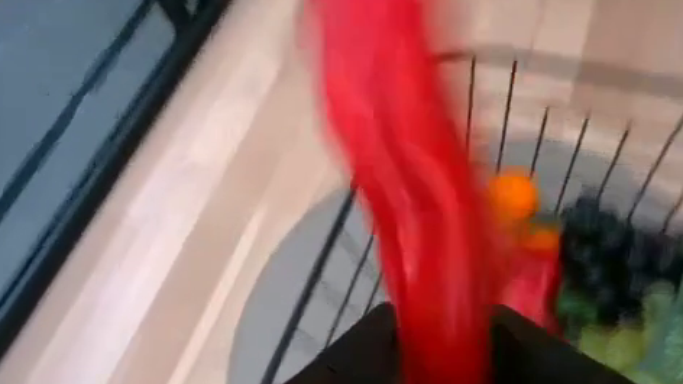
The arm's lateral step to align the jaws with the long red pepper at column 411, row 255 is 0.8 centimeters to the left.
